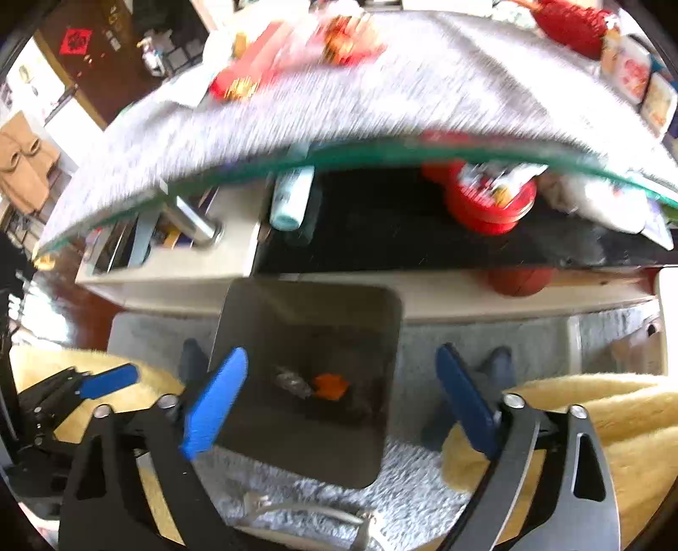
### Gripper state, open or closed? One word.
open

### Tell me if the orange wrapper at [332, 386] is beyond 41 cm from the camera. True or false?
False

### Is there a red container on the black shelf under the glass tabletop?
Yes, a round red container is sitting on the black shelf.

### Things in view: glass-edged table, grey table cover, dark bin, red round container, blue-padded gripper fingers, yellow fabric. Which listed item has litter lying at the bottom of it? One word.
bin

